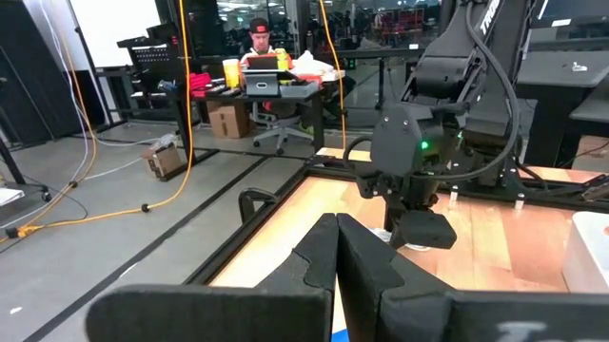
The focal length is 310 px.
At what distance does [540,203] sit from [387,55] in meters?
3.209

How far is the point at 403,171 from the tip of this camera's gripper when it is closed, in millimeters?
235

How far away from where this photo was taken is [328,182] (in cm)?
68.3

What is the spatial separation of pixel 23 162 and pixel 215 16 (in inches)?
113.00

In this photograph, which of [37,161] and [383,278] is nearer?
[383,278]

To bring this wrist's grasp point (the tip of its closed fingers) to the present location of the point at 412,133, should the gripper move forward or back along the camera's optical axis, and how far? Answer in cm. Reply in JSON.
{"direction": "forward", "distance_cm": 20.4}

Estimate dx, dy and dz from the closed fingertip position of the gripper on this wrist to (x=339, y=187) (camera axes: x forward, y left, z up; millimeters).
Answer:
(551, -59, -9)

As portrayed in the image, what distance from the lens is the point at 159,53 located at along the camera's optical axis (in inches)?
86.65

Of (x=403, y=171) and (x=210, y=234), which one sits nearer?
(x=403, y=171)

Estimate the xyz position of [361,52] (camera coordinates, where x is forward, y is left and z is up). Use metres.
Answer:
(3.409, -0.600, 1.353)

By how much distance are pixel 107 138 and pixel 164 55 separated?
2.811 m

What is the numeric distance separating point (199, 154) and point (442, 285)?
3687 mm

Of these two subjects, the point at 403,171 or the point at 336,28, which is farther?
the point at 336,28

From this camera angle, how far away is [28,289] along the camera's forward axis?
1745 millimetres

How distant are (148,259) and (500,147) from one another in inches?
78.46

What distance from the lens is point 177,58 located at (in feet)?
7.119

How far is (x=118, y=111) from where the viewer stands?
4.604 metres

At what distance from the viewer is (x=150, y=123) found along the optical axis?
15.471 feet

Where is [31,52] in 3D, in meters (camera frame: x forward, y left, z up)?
(3.681, 3.319, 1.472)

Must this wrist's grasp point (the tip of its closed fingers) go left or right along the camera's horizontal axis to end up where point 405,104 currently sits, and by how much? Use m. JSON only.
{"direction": "right", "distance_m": 0.097}

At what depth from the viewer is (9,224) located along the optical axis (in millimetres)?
2404

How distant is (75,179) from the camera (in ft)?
10.122

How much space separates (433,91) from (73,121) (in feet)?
16.725

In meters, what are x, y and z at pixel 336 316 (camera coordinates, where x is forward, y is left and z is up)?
(0.364, -0.035, -0.169)

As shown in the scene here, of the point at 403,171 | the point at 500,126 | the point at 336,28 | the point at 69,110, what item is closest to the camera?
the point at 403,171

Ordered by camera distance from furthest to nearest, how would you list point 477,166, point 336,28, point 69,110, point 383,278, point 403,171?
point 69,110 → point 336,28 → point 477,166 → point 403,171 → point 383,278

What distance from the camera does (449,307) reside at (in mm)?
35
